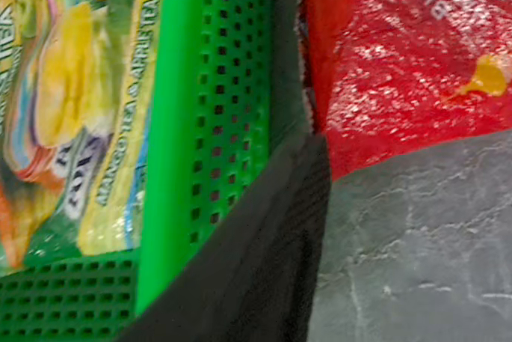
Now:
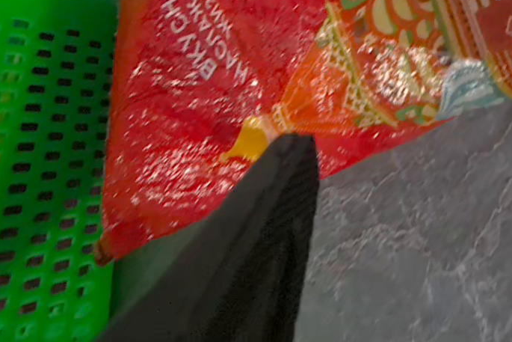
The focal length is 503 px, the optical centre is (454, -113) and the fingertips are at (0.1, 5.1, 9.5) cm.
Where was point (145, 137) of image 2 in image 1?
[375, 70]
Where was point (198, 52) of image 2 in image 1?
out of view
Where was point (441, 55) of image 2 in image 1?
out of view
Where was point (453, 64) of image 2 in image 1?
out of view
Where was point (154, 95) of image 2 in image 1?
[385, 31]
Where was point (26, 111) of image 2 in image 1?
[219, 35]
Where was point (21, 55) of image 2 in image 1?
out of view
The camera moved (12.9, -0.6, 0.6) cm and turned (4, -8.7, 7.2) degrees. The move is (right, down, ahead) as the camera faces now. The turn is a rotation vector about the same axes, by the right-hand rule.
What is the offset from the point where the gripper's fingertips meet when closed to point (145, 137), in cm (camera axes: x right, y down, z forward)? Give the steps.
Match in image 1: (375, 70)
Lens distortion: small
Corrected for the turn = (375, 70) rotated by (-4, 8.7, -7.2) degrees = (477, 113)
Shift in x = 477 − 145 = 332 px
Pixels from centre = 477 − 454 = 23 px
Depth = (focal length × move right − pixels from centre × move ahead) / shift = (503 × 12.9 − 23 × 0.6) / 332 = (6488.7 − 13.8) / 332 = 6474.9 / 332 = 19.5 cm
Right of the camera ≈ -12.0 cm
Down from the camera ≈ 9.1 cm
From the fingertips = (right, down, depth) − fingertips = (-12.0, 9.1, 19.5) − (0.1, 5.1, 9.5) = (-12.1, 4.0, 10.0) cm
Would the fingertips close on that exact spot? no
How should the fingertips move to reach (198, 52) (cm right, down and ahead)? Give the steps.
Match in image 1: out of view, so can't triangulate
Estimated depth ≈ 19.9 cm
Right of the camera ≈ -10.1 cm
Down from the camera ≈ 6.1 cm
From the fingertips = (right, down, depth) − fingertips = (-10.1, 6.1, 19.9) − (0.1, 5.1, 9.5) = (-10.2, 1.0, 10.4) cm
Would the fingertips close on that exact spot? no
